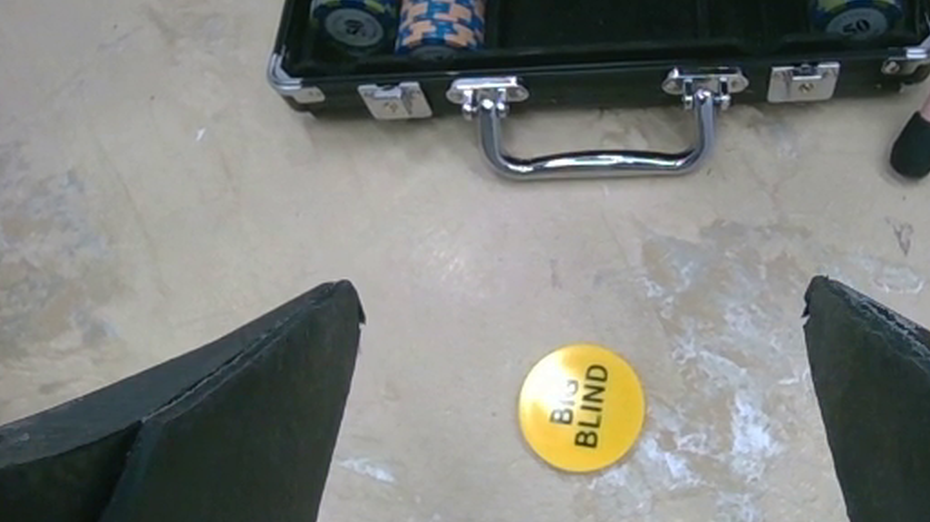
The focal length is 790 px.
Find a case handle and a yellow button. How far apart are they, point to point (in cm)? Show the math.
Case handle: pixel (486, 96), depth ~ 34.4 cm
Yellow button: pixel (582, 392), depth ~ 31.2 cm
Offset in the image plane ~ 12.8 cm
Depth offset = 34.4 - 31.2 = 3.2 cm
Distance = sqrt(offset in the image plane**2 + depth offset**2) = sqrt(12.8**2 + 3.2**2) = 13.2 cm
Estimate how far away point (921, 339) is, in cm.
10.9
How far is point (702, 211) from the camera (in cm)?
34.6
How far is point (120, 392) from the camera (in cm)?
9.1
